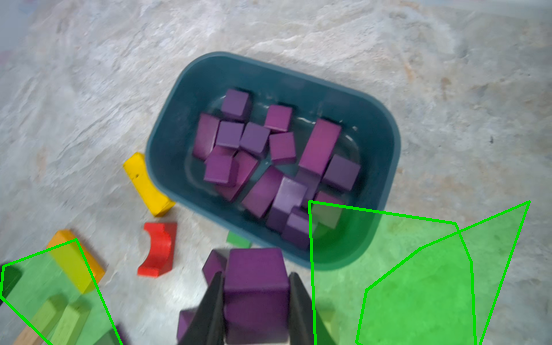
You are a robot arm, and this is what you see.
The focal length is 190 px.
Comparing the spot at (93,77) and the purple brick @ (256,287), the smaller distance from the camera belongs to the purple brick @ (256,287).
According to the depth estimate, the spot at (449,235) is 21cm from the camera.
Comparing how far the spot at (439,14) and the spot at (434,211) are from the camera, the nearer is the spot at (434,211).
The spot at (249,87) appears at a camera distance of 25cm.
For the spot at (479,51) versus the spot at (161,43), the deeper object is the spot at (161,43).
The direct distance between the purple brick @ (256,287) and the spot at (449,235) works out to 24cm.
